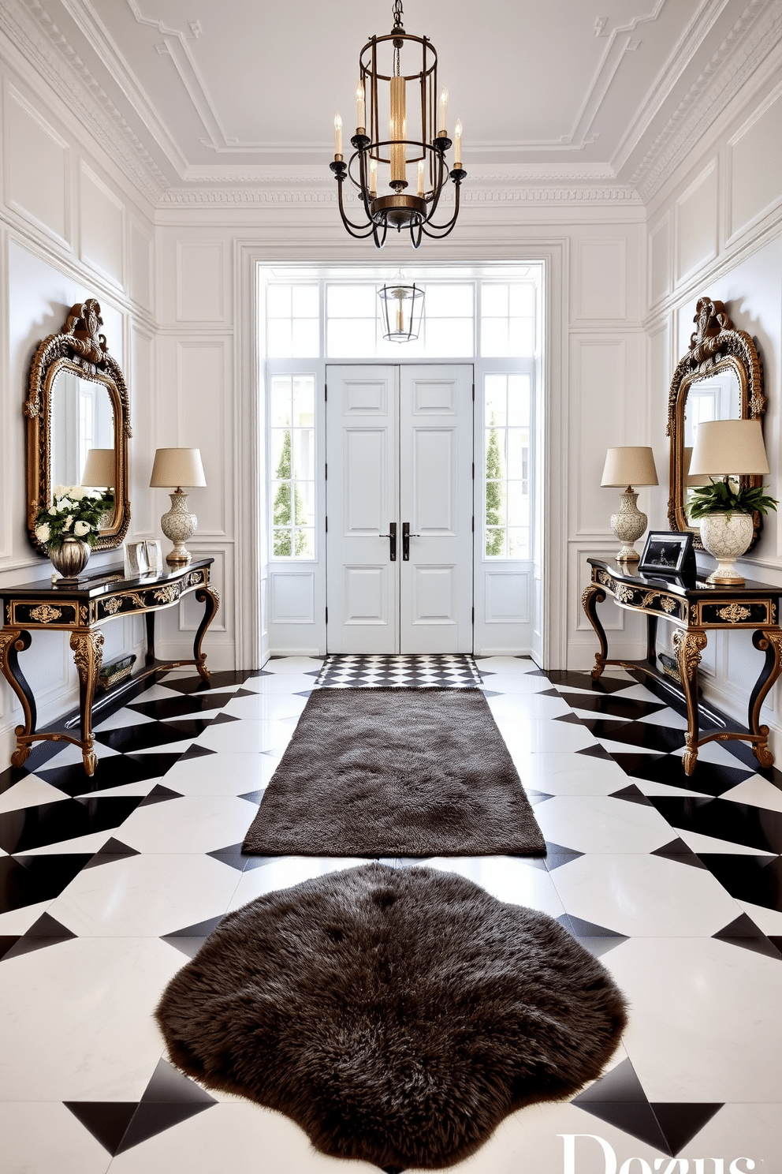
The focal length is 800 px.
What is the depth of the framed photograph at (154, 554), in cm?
463.3
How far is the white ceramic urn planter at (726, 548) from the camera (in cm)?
365.0
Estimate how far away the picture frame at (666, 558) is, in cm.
434.8
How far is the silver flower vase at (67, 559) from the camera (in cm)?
366.4
